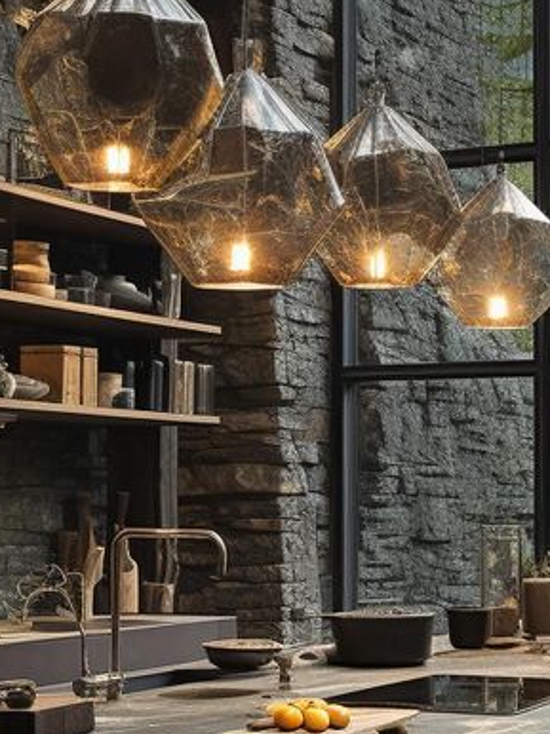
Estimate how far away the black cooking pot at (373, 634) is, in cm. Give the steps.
Edge pixels: (330, 637), (434, 634)
Actual size ≈ 27.5 cm
Apparent size = √((434 - 330)² + (637 - 634)²) = 104 px
Focal length ≈ 1820 px
Distance = focal length × actual size / apparent size = 1820 × 27.5 / 104 = 481.2 cm
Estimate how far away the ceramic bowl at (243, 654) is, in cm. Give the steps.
Edge pixels: (204, 652), (282, 652)
Actual size ≈ 19.3 cm
Apparent size = 282 - 204 = 78 px
Distance = focal length × actual size / apparent size = 1820 × 19.3 / 78 = 450.3 cm
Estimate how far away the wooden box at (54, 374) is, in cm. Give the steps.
Edge pixels: (19, 371), (82, 371)
Actual size ≈ 24.5 cm
Apparent size = 82 - 19 = 63 px
Distance = focal length × actual size / apparent size = 1820 × 24.5 / 63 = 707.8 cm
